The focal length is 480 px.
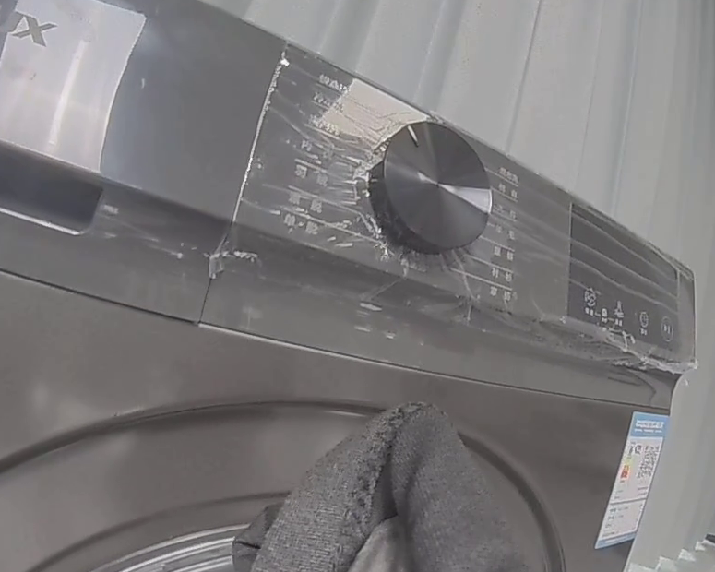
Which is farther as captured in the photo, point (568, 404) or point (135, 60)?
point (568, 404)

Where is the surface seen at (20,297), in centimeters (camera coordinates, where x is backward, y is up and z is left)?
(-15.1, -0.5, 11.8)

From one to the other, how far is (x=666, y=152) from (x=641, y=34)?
1.216ft

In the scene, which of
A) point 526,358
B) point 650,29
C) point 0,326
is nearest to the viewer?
point 0,326

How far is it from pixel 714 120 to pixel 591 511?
5.769 ft

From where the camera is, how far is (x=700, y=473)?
155.5 cm

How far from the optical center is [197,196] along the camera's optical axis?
0.169 metres

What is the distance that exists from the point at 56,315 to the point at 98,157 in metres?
0.057

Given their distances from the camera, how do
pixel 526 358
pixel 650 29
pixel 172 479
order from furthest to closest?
pixel 650 29 > pixel 526 358 > pixel 172 479

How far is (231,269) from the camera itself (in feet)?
0.597

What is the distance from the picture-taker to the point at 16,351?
0.501ft

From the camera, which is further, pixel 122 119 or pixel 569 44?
pixel 569 44

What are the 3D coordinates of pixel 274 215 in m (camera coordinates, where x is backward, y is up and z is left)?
(-0.182, 0.027, 0.032)

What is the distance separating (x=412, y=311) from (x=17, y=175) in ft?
0.552

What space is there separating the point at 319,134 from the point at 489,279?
108mm

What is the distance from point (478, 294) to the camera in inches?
8.99

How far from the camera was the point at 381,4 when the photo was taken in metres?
0.794

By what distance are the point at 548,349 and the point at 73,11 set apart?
28.1 centimetres

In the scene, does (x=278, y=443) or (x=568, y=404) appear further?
(x=568, y=404)

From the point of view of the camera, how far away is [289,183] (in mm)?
187

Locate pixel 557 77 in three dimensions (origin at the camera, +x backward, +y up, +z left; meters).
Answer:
(-1.002, 0.494, -0.463)

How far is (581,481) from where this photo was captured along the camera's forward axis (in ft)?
0.974

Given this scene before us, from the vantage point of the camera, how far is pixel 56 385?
0.526ft
